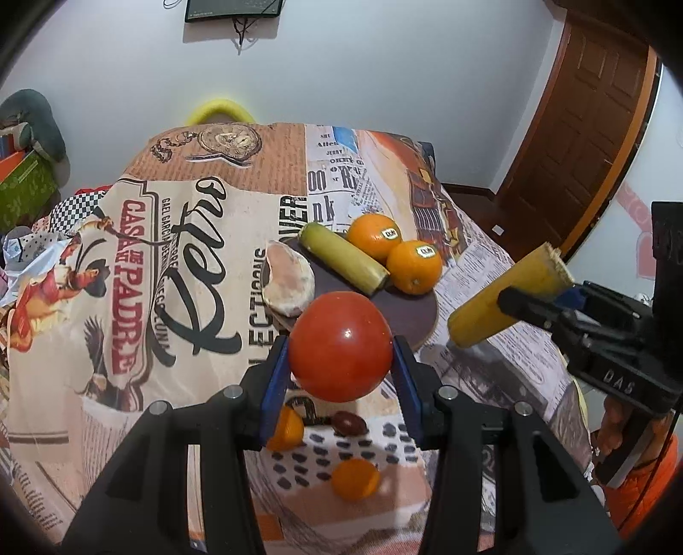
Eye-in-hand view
Measured from the camera, the tomato at [340, 346] is 0.097 m away.
Between the plate at [427, 318] and the tablecloth at [205, 299], the distance is 0.229 m.
The estimated depth of the tablecloth at [205, 299] from the camera is 0.237 m.
In the depth comparison of the plate at [427, 318] and point [493, 232], the closer one is the plate at [427, 318].
